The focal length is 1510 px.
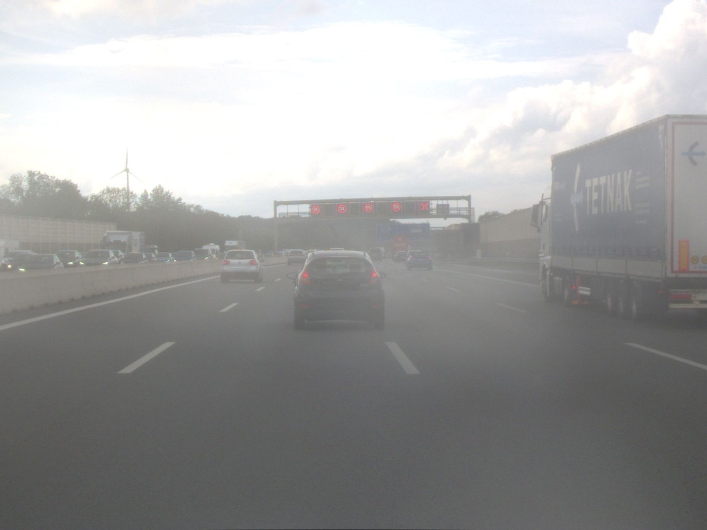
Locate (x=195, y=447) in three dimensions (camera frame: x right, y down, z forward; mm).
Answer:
(-1196, 1377, 11482)

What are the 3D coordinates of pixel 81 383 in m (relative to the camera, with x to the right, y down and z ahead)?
(-3.05, 1.31, 16.89)

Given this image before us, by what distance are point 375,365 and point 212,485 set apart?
9985mm

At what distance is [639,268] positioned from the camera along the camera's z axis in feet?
104

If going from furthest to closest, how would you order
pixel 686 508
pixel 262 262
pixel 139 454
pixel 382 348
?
pixel 262 262
pixel 382 348
pixel 139 454
pixel 686 508

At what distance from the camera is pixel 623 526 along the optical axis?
27.2 feet

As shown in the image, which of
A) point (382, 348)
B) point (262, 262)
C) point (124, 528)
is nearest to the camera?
point (124, 528)

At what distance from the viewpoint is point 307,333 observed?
26.1m

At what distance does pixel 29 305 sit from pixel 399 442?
24844 mm

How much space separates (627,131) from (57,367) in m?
17.5

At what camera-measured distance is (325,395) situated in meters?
15.7

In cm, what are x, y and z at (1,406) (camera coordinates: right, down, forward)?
(-338, 135, 1446)

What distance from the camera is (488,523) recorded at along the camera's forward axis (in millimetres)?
8258

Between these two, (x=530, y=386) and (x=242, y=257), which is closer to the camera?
(x=530, y=386)

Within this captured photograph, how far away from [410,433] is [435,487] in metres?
2.73

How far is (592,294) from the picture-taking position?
3774 cm

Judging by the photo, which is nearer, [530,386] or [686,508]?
[686,508]

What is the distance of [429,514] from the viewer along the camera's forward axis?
861 centimetres

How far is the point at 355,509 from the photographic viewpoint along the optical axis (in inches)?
344

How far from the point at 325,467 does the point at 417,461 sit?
26.5 inches

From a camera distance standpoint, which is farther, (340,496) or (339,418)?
(339,418)

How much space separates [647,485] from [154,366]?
1038 centimetres

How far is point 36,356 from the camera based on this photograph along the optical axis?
20.7m
